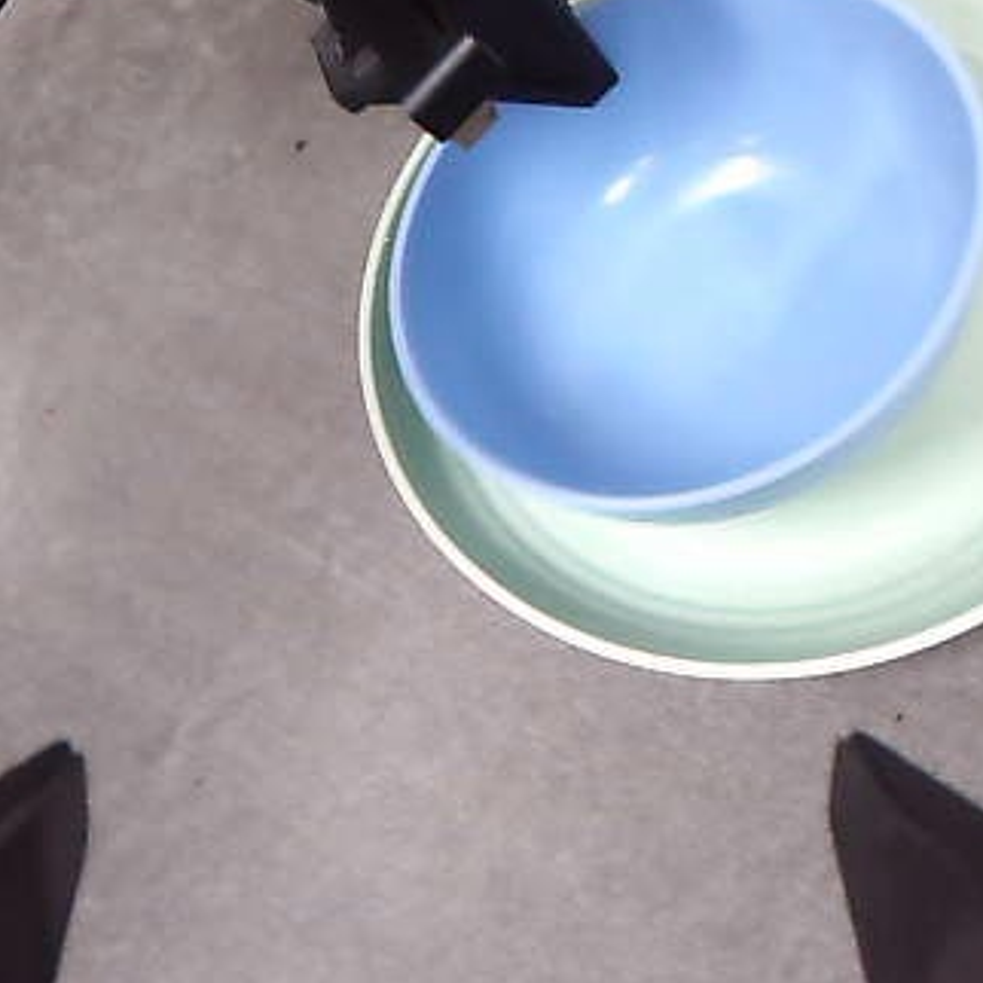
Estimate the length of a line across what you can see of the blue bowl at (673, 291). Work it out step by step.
True size ≈ 14.3 cm
Opposite edges: (476, 463), (930, 28)
Size in the image = √((930 - 476)² + (463 - 28)²) = 629 px
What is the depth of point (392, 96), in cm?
30.9
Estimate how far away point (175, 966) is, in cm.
33.9
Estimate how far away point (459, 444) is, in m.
0.317
